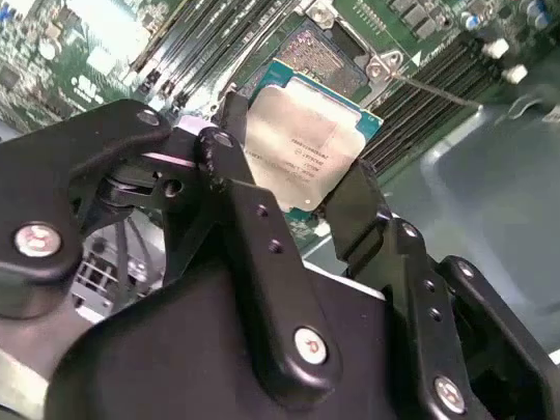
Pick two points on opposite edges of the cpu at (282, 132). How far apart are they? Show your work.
Physical size ~ 4.3 cm
Endpoints: (247, 111), (346, 171)
Size in pixels = sqrt((346 - 247)**2 + (171 - 111)**2) = 116 px
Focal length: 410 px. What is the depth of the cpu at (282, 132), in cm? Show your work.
Distance = focal length * physical size / size in pixels = 410 * 4.3 / 116 = 15.2 cm
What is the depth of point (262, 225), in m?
0.08
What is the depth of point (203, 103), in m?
0.25
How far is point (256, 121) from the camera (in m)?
0.14
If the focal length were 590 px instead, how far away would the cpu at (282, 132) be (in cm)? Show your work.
Distance = focal length * physical size / size in pixels = 590 * 4.3 / 116 = 21.9 cm
